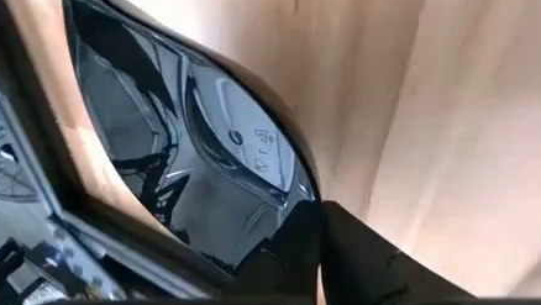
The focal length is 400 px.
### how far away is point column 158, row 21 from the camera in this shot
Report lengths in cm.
14.4cm.

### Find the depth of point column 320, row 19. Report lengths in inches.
4.4in.

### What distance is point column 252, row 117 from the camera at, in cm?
13.8cm.

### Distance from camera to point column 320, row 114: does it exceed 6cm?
Yes.

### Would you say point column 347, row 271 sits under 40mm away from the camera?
No.

